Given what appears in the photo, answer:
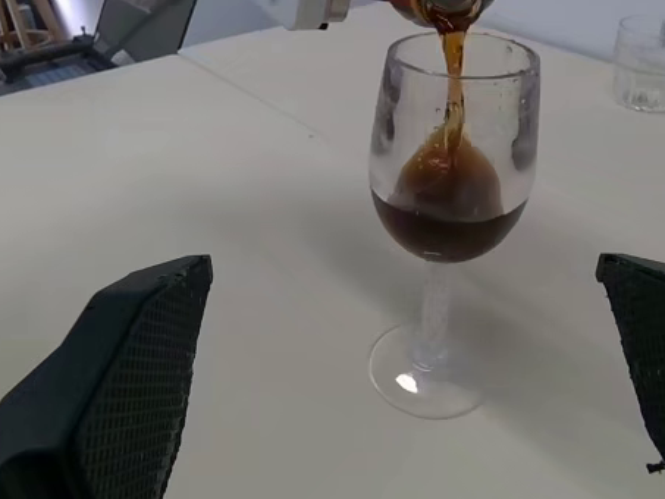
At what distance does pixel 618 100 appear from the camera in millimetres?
604

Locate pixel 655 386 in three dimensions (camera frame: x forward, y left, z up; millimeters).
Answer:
(86, -48, -20)

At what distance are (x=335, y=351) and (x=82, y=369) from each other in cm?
27.5

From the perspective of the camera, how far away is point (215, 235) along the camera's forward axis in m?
0.428

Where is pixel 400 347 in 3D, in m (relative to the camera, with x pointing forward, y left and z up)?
(0.334, -0.038, -0.056)

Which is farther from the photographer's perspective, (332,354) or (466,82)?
(332,354)

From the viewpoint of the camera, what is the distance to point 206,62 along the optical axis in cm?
72.9

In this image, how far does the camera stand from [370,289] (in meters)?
0.375

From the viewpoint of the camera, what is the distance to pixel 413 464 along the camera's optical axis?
0.910 ft

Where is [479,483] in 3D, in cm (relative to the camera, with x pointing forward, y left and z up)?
(26.8, -6.7, -10.7)

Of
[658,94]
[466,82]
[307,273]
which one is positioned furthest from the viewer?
[658,94]

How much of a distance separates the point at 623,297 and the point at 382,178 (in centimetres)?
16.2

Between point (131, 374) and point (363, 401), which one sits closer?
point (131, 374)

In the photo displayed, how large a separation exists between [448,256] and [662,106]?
1.532 feet

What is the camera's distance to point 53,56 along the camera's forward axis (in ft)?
3.689

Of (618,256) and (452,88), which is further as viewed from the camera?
(452,88)

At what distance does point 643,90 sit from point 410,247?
18.14 inches

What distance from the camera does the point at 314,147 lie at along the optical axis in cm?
53.5

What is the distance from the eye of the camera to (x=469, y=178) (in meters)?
0.230

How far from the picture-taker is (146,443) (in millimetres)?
74

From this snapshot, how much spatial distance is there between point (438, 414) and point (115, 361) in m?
0.254

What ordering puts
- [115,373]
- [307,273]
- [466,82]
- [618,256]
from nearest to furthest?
[115,373] < [618,256] < [466,82] < [307,273]
